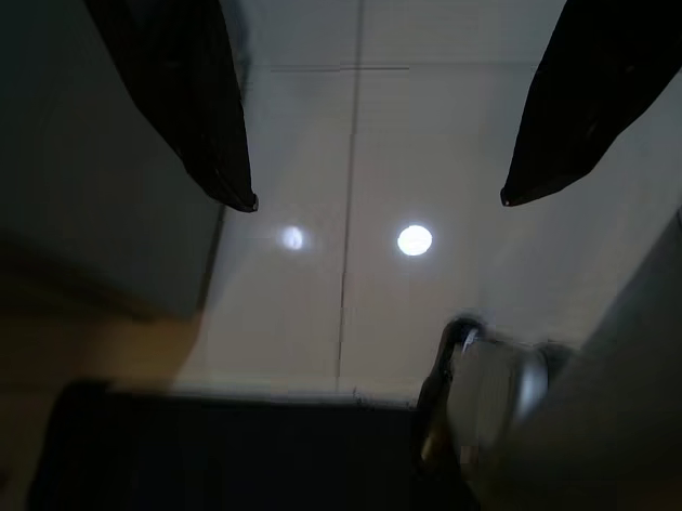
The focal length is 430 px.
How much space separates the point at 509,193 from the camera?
0.11m

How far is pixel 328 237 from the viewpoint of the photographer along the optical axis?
667 millimetres

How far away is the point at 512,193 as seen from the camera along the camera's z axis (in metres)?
0.11

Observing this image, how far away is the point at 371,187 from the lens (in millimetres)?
685

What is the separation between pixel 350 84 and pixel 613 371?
0.74 meters

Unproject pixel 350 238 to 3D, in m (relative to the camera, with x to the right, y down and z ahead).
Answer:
(0.014, -0.026, 0.664)

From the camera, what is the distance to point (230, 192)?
9.5cm

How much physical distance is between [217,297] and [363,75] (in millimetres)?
461

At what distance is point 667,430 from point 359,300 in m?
0.56

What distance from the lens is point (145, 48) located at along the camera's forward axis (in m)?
0.06

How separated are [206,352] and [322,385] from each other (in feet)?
0.60

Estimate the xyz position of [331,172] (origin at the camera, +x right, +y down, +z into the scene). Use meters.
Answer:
(-0.015, -0.134, 0.700)

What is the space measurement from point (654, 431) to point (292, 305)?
0.58 meters

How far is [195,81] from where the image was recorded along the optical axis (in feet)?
0.23

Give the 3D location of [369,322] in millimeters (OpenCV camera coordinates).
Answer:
(42, 98, 631)

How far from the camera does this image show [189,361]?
0.64 metres

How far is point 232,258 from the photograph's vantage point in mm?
668
